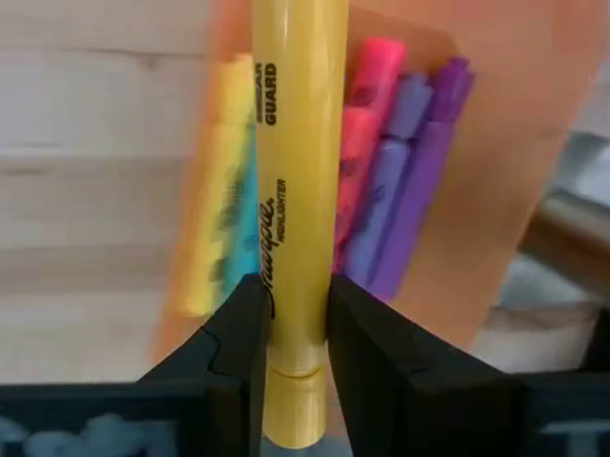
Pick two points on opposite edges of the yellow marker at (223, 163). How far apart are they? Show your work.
Physical span ≈ 12.3 cm
Opposite edges: (198, 315), (242, 54)
Span in pixels = √((242 − 198)² + (315 − 54)²) = 265 px
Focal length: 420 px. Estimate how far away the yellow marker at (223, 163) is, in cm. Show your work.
Distance = focal length × physical span ÷ span in pixels = 420 × 12.3 ÷ 265 = 19.5 cm
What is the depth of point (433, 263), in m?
0.230
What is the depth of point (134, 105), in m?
0.184
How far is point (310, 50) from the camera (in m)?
0.075
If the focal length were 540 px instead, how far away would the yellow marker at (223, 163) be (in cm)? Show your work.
Distance = focal length × physical span ÷ span in pixels = 540 × 12.3 ÷ 265 = 25.1 cm
